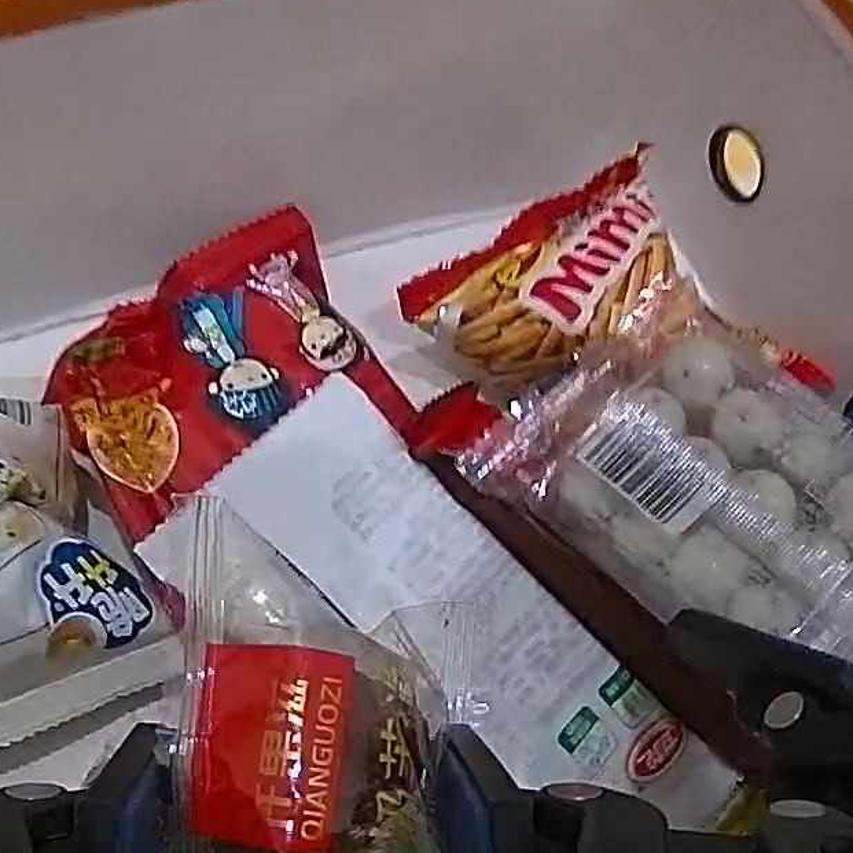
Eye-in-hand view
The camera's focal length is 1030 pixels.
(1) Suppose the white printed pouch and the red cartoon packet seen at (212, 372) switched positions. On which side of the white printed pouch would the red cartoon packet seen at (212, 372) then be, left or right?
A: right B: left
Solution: A
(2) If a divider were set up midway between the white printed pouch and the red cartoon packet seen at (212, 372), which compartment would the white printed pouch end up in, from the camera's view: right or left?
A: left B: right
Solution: B
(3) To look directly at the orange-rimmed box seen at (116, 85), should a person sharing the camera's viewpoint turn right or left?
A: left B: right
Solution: A
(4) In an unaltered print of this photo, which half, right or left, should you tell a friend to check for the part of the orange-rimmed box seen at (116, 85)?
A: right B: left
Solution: B
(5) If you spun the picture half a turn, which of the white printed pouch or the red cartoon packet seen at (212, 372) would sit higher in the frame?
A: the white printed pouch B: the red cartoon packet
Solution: A
